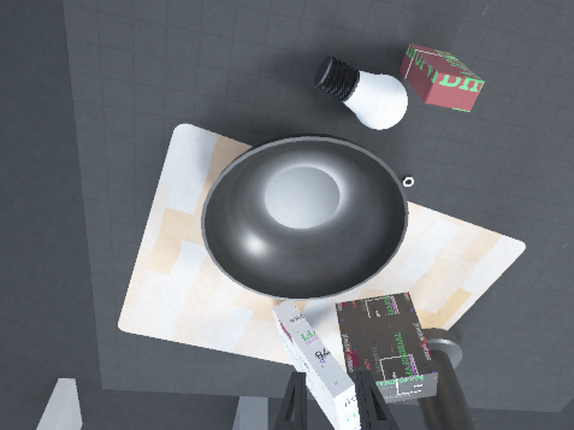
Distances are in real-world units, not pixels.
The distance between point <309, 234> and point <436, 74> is 0.205 m.
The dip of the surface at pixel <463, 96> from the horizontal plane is 0 deg.
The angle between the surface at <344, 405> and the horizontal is 26 deg.
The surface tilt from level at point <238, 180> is 41 deg.
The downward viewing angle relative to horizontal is 53 deg.
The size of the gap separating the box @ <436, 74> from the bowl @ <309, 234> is 0.053 m.
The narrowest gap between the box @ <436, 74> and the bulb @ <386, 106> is 0.004 m.
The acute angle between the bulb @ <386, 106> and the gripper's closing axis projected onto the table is 29 deg.
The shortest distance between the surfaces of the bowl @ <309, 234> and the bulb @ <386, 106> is 0.016 m.
